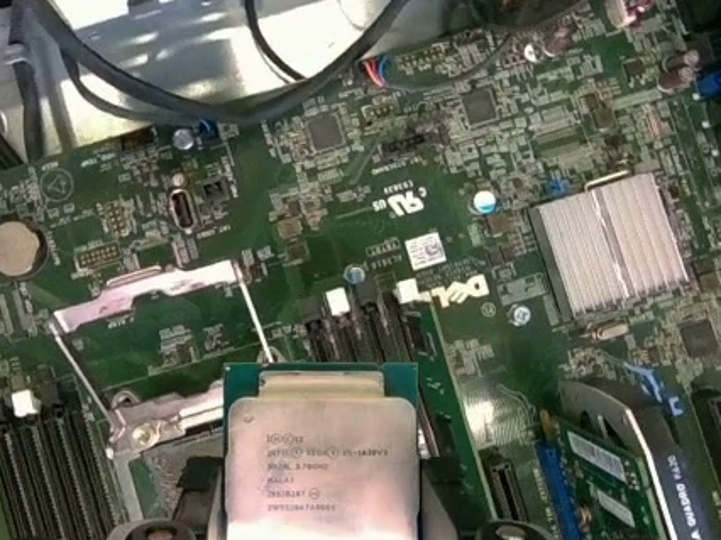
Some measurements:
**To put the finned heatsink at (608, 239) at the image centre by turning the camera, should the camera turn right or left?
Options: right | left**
right

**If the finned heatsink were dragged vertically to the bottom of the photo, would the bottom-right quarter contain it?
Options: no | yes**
yes

